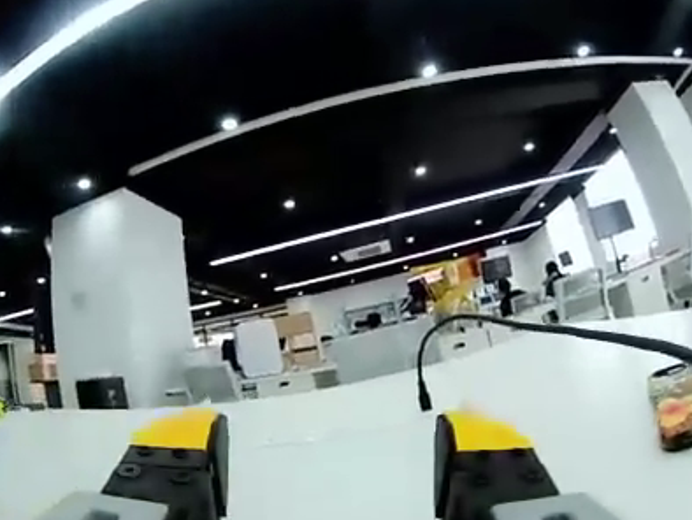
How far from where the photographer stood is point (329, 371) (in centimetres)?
246.8

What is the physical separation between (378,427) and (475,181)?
5298 millimetres

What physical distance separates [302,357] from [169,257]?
1.632 metres

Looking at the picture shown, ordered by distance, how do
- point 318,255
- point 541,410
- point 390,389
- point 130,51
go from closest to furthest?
point 541,410
point 390,389
point 130,51
point 318,255

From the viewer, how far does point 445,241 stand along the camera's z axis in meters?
5.682

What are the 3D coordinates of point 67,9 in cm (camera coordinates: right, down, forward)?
(-169.0, -150.1, 137.6)

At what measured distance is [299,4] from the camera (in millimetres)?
1985

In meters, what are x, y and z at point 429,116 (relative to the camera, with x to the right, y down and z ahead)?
(0.862, -1.442, 3.507)

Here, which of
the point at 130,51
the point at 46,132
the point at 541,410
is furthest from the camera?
the point at 46,132

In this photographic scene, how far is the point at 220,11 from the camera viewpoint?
188.2 centimetres

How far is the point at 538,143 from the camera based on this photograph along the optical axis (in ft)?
14.471

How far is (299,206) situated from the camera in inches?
192.75

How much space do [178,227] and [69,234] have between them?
1193mm

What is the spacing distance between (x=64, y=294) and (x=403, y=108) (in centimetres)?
363.5

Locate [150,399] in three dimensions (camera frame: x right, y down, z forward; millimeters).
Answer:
(-1524, 1132, 2492)

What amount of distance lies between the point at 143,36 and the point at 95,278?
6.564ft

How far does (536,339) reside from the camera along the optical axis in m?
0.887

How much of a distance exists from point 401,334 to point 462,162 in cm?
365.1

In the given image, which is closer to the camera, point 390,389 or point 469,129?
point 390,389

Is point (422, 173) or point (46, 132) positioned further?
point (422, 173)

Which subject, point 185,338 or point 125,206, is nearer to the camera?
point 125,206

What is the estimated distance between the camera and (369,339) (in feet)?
5.224

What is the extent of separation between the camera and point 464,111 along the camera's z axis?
3.525m
